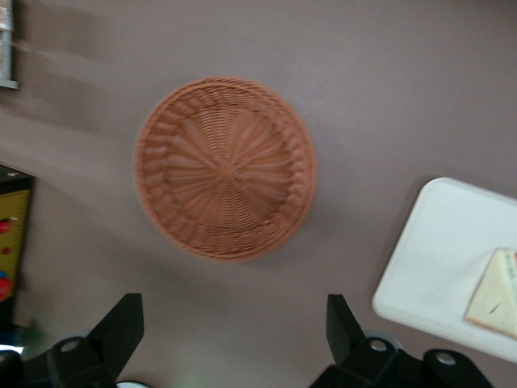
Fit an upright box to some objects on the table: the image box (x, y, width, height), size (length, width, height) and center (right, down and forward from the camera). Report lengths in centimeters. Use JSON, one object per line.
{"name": "brown wicker basket", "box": [136, 77, 181, 185], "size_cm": [28.2, 28.1, 5.7], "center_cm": [-5.4, -3.6, 52.0]}

